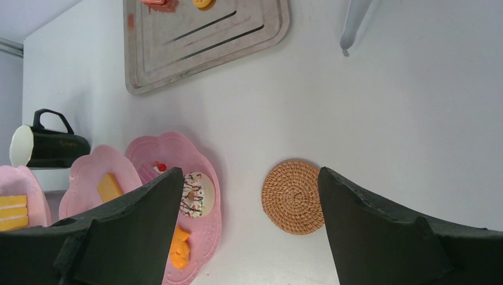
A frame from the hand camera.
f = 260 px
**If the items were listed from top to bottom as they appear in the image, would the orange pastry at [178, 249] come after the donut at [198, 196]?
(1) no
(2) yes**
2

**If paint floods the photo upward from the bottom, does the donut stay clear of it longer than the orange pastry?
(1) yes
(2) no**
1

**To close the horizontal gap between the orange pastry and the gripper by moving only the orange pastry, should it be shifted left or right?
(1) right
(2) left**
1

